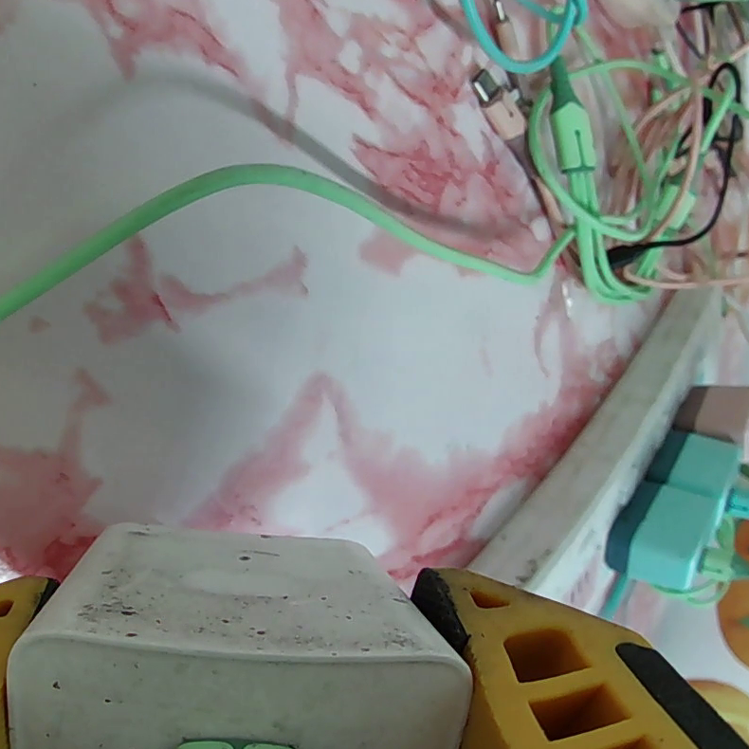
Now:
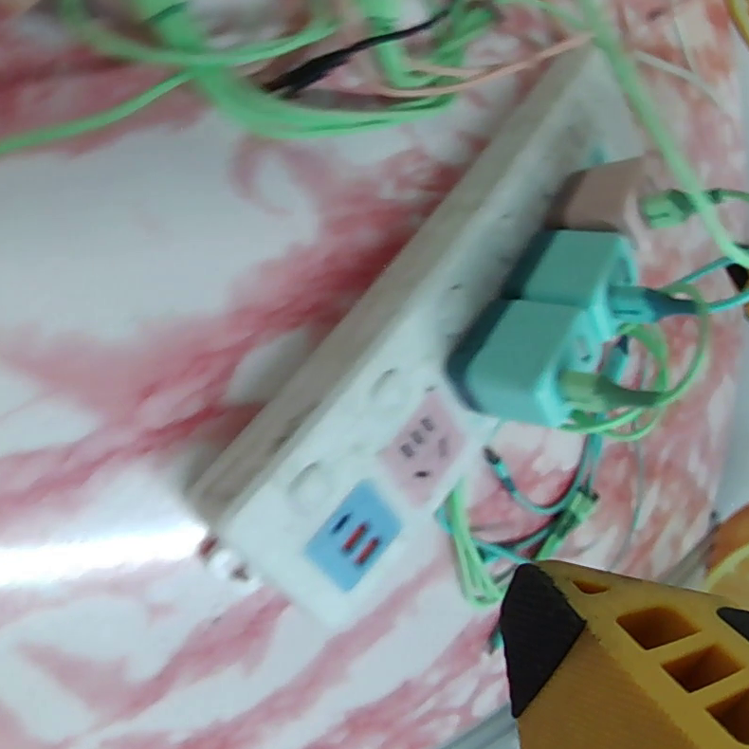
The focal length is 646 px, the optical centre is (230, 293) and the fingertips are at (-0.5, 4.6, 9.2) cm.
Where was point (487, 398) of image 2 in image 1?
[639, 561]
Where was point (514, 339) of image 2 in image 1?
[670, 517]
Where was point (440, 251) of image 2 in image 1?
[630, 435]
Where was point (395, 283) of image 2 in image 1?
[594, 455]
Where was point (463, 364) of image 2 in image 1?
[630, 531]
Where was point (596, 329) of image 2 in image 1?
[719, 517]
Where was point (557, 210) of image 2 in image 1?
[686, 415]
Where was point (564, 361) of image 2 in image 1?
[705, 540]
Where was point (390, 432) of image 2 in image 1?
[572, 580]
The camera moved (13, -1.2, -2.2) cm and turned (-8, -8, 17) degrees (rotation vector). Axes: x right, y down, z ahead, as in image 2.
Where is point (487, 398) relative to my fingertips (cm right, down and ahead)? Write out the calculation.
Match in image 1: (639, 561)
Lens distortion: too large to triangulate
Depth: about 21.1 cm
Right of the camera: about 9.1 cm
Down from the camera: about 3.7 cm
Offset = (right, down, depth) - fingertips = (9.1, 3.7, 21.1) - (-0.5, 4.6, 9.2) = (9.6, -0.9, 11.9) cm
Between the fingers? no
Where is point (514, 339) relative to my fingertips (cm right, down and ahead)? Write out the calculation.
Match in image 1: (670, 517)
Lens distortion: too large to triangulate
Depth: about 20.9 cm
Right of the camera: about 9.9 cm
Down from the camera: about 1.6 cm
Offset = (right, down, depth) - fingertips = (9.9, 1.6, 20.9) - (-0.5, 4.6, 9.2) = (10.4, -3.0, 11.7) cm
Between the fingers? no
